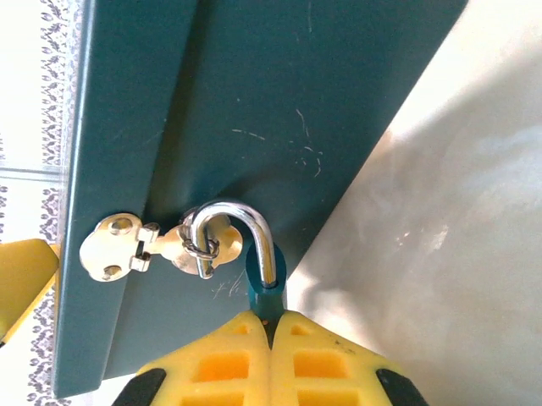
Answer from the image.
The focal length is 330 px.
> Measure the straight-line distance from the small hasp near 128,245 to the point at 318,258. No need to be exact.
0.06 m.
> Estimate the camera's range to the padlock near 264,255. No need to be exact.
0.08 m.
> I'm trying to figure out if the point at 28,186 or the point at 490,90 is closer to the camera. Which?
The point at 490,90.
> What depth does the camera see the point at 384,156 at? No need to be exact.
0.09 m.
